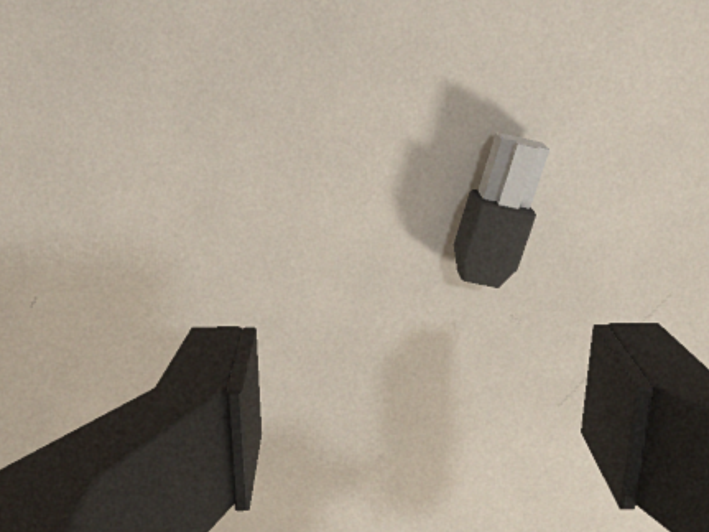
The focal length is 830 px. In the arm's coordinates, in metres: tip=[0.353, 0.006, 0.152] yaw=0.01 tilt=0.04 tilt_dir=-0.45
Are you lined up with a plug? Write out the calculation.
Plug: at (500, 211)
Spot straight below the gripper: (385, 243)
Gap right in the picture ≈ 0.025 m
Gap up in the picture ≈ 0.012 m
Picture right, in the arm's axes = (cos(yaw), sin(yaw)) = (cos(0.01), sin(0.01)) = (1.000, 0.010)
Picture up, in the arm's axes = (-sin(yaw), cos(yaw)) = (-0.010, 1.000)
Move = gap right · picture right + gap up · picture up = 0.025 · (1.000, 0.010) + 0.012 · (-0.010, 1.000) = (0.025, 0.012) m
New position = tip + move = (0.353, 0.006) + (0.025, 0.012) = (0.378, 0.018) m
Distance to move = √(0.025² + 0.012²) = 0.028 m
Lined up (within 0.02 m)? 0.028 ≥ 0.02, so no
